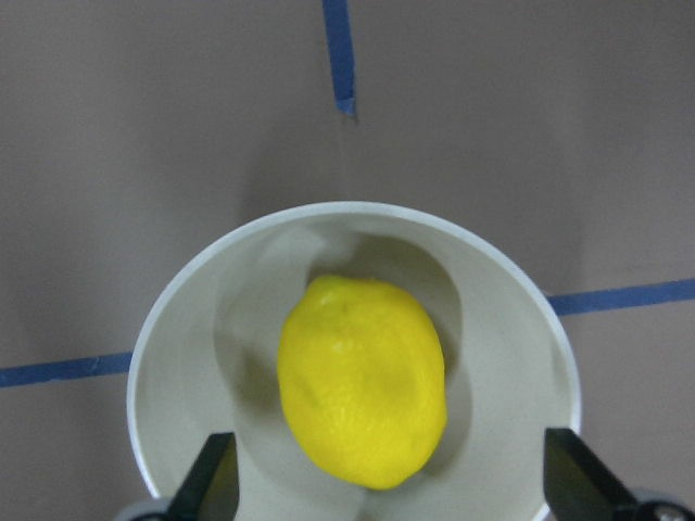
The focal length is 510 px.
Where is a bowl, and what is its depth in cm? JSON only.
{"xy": [175, 327], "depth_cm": 17.6}
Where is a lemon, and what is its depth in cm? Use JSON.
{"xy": [361, 380], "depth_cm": 18.3}
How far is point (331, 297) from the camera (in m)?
0.194
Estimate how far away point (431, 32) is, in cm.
20.4
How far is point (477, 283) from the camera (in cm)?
20.1
